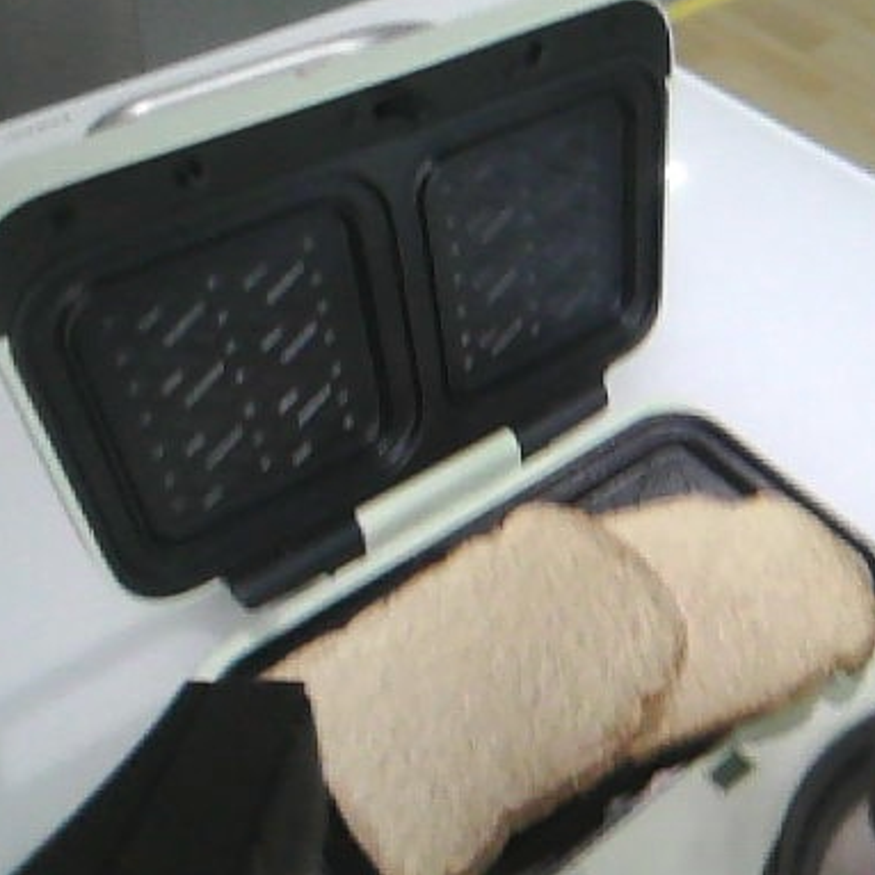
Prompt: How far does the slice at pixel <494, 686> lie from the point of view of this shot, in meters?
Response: 0.380 meters

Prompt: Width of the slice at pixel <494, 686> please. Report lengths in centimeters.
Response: 12.9 centimeters

